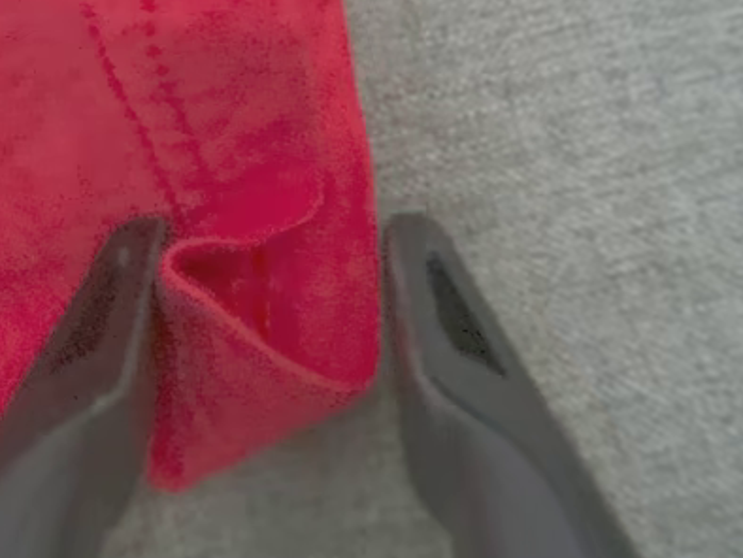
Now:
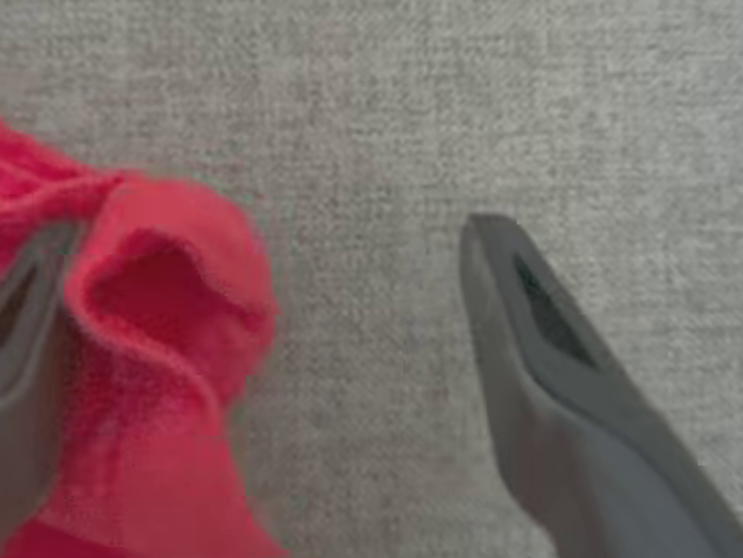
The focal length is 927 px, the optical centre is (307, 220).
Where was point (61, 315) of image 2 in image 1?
on the gripper
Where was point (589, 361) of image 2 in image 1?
on the gripper
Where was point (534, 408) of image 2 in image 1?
on the gripper
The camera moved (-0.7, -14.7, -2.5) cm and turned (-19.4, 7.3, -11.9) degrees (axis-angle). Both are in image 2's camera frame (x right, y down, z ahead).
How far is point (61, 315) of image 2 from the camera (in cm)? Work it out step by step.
Match in image 1: it moves with the camera, so can't triangulate
Depth ≈ 9.5 cm
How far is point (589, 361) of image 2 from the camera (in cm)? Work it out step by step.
Match in image 1: it moves with the camera, so can't triangulate
Depth ≈ 8.7 cm
